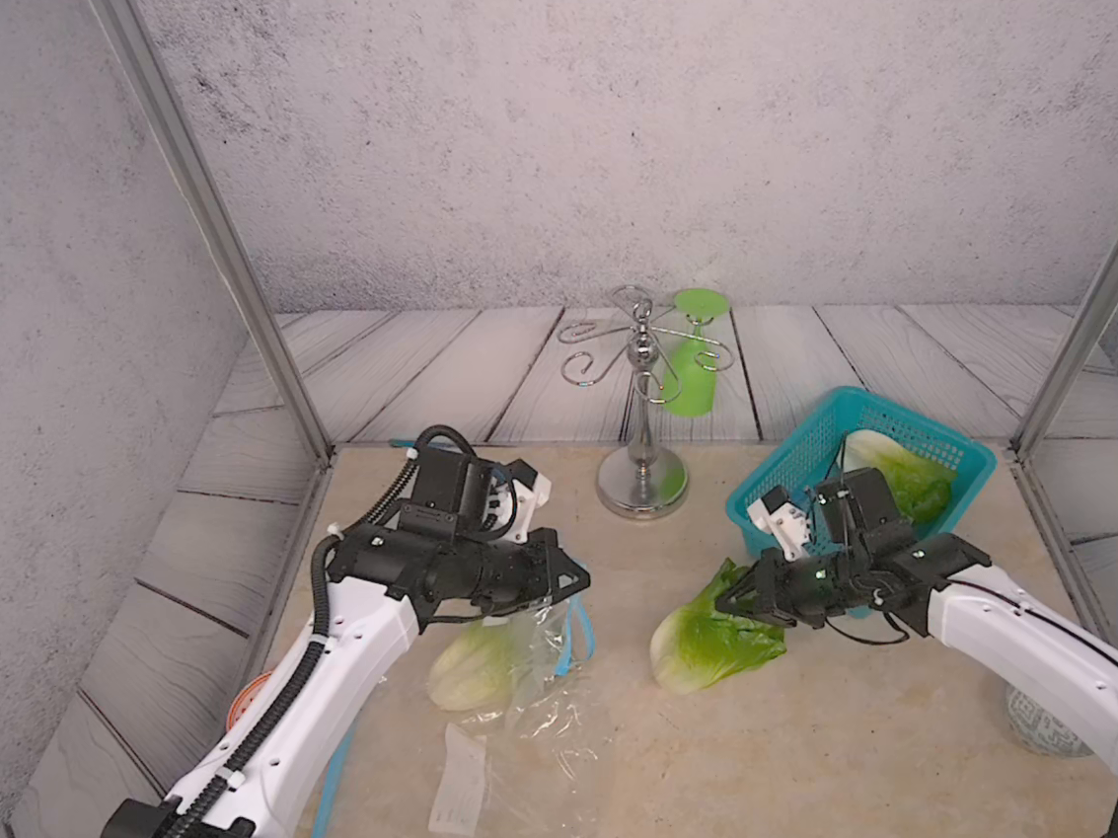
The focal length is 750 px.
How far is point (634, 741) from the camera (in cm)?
90.8
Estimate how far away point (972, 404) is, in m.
1.22
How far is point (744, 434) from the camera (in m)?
1.27
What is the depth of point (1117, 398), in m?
1.04
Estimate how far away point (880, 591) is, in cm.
62.0
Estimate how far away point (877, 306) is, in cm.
108.3
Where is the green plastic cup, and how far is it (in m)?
(690, 374), 1.083 m
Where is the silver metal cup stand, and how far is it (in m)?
(649, 360), 0.976 m
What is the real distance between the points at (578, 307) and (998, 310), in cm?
61.0
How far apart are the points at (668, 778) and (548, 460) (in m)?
0.56
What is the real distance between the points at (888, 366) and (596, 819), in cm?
79.0
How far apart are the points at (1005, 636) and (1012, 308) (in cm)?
71.6
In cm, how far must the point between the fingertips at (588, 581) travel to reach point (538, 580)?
10.4
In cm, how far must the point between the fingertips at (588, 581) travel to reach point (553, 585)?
11.0
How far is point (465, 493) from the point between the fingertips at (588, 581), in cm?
20.0
